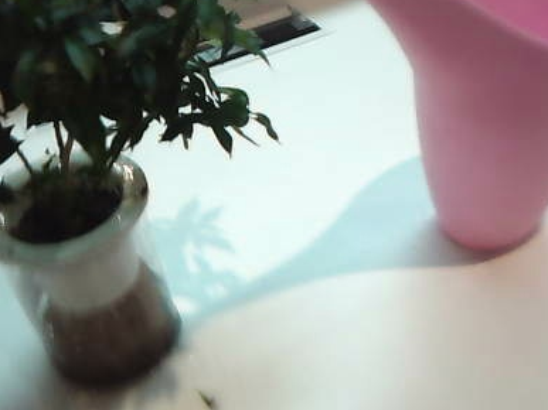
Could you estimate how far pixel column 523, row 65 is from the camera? Approximately 38.2 centimeters.
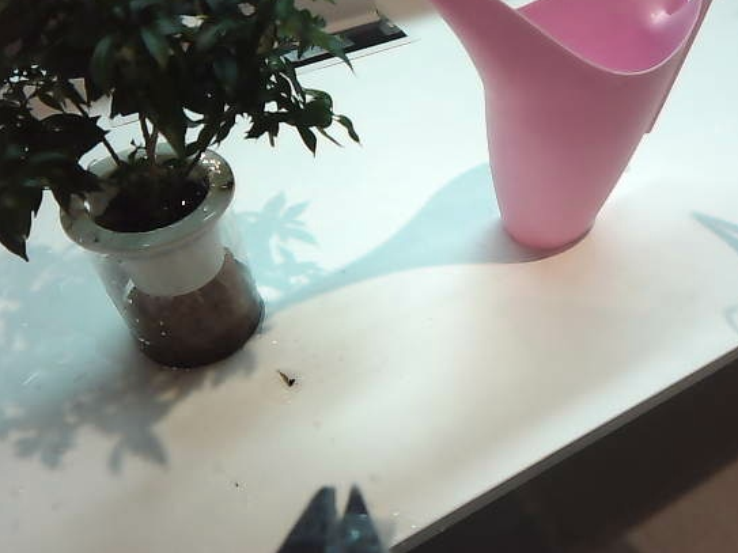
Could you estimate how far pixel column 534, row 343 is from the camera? Approximately 48.2 centimeters.
